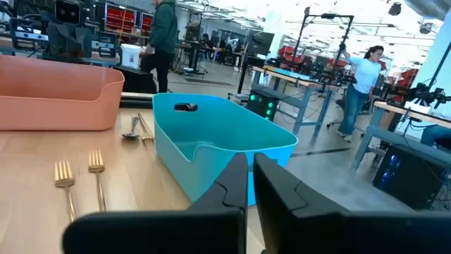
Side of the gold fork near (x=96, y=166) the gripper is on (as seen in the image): right
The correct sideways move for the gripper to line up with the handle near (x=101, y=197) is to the left.
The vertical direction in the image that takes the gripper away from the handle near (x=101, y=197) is up.
